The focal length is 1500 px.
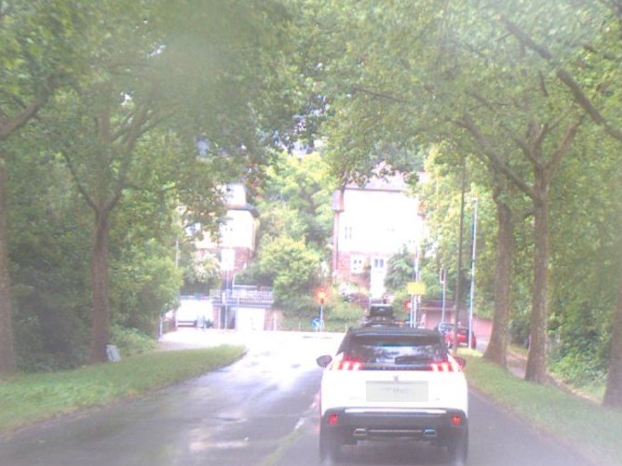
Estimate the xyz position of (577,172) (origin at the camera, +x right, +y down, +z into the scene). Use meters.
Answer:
(8.17, -1.79, 45.85)

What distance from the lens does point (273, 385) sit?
16813 mm

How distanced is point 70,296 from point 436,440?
153 ft

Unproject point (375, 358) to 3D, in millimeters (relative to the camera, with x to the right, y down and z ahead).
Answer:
(724, 1350, 16895)

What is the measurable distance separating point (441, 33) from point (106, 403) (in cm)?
1049

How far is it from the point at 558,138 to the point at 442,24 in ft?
49.1

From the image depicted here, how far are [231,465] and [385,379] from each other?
195 centimetres

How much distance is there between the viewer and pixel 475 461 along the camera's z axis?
55.0 ft

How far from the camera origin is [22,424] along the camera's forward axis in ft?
72.6

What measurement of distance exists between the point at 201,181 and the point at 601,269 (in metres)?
15.9

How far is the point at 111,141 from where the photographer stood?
5184 centimetres

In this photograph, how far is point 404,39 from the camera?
103 ft

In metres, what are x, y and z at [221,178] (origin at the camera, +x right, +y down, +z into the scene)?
(-3.48, -2.01, 59.54)

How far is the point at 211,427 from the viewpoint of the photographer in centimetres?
1661

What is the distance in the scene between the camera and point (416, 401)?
16737 millimetres

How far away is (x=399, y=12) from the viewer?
86.8 ft

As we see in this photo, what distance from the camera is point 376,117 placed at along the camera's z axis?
4953 centimetres
